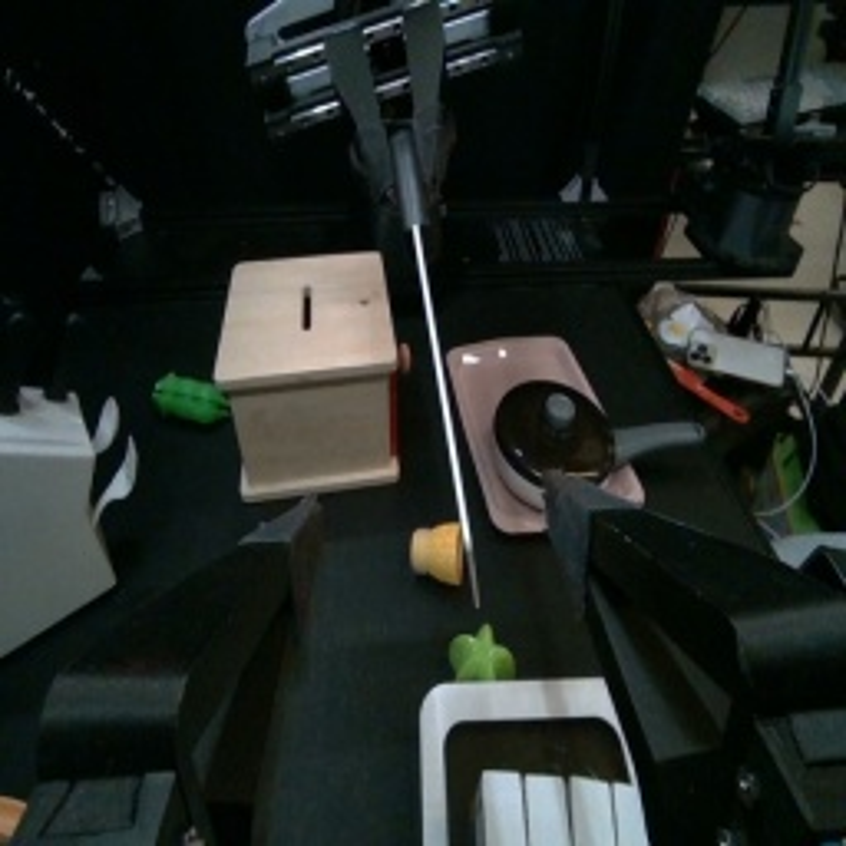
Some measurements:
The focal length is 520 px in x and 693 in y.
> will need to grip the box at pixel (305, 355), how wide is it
5.2 inches
